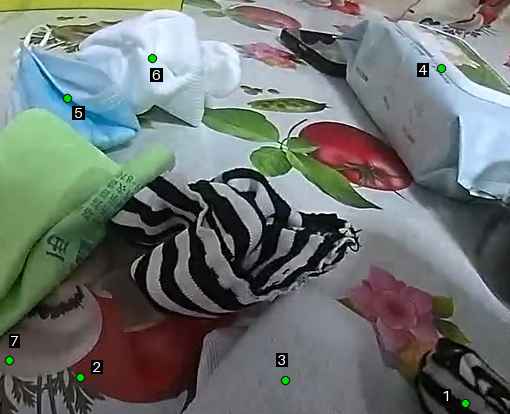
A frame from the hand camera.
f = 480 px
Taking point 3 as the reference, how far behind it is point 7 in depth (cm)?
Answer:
2.3
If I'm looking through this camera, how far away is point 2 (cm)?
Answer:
12.8
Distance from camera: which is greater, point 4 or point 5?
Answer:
point 4
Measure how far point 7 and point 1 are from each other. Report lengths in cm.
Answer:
14.0
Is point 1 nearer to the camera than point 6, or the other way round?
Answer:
point 1
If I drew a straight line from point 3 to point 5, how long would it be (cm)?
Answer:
16.0
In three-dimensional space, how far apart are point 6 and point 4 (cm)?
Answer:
15.5
